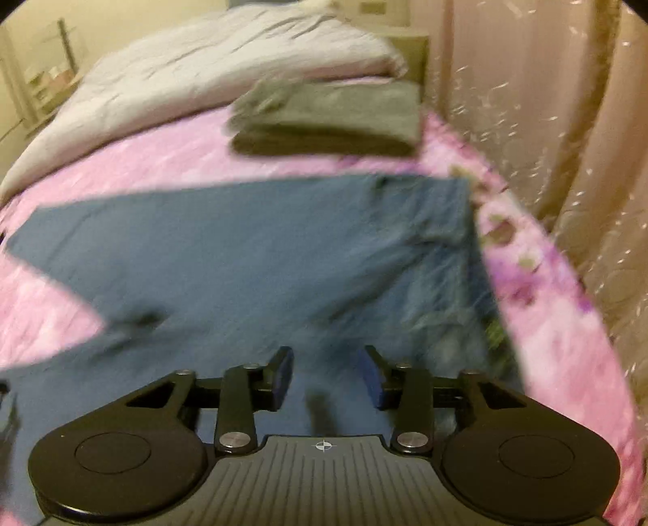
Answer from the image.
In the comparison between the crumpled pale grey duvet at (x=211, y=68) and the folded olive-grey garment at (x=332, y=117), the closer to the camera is the folded olive-grey garment.
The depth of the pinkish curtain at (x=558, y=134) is 601 mm.
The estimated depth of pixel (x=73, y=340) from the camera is 255 mm.
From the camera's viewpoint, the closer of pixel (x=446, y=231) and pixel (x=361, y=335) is pixel (x=361, y=335).
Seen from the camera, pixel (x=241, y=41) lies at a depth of 780 mm.
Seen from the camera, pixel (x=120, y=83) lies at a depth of 786 mm.
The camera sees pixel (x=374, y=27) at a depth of 1235 mm.
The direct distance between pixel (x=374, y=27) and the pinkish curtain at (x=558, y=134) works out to 1237 mm.
